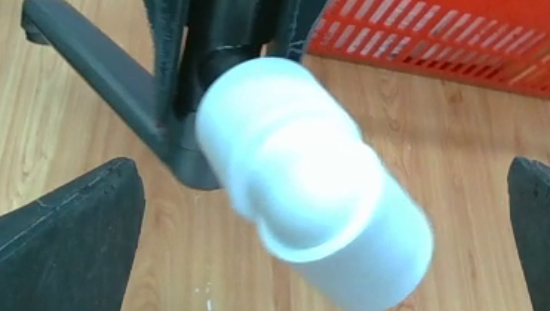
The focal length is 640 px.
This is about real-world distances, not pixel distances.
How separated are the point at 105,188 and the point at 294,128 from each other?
0.144 feet

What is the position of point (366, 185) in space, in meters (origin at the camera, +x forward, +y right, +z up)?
(0.141, 0.021, -0.007)

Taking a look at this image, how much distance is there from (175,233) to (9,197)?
0.363ft

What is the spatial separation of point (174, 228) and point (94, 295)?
341 millimetres

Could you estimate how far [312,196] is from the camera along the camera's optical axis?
141 millimetres

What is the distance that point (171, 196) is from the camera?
476mm

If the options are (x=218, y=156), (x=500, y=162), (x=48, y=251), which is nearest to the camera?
(x=48, y=251)

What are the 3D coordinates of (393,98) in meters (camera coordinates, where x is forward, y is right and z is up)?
(0.607, 0.115, 0.055)

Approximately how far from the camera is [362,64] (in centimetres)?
61.3

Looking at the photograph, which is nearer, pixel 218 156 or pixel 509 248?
pixel 218 156

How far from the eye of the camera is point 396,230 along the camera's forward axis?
0.146 metres

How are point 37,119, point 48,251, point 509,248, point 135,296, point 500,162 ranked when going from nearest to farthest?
point 48,251, point 135,296, point 37,119, point 509,248, point 500,162

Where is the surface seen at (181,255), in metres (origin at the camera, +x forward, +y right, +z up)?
(0.458, -0.064, -0.069)

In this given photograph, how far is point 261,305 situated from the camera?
46.2 centimetres

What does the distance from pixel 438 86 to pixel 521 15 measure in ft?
0.414

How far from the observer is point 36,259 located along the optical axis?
104 mm

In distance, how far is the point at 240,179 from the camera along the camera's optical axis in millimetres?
152

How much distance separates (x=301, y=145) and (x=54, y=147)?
354mm

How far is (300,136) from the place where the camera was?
0.147 m

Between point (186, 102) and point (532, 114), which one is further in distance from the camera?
point (532, 114)

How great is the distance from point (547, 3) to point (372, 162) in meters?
0.449

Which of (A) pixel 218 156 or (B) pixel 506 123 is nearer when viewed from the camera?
(A) pixel 218 156

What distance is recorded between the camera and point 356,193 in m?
0.140
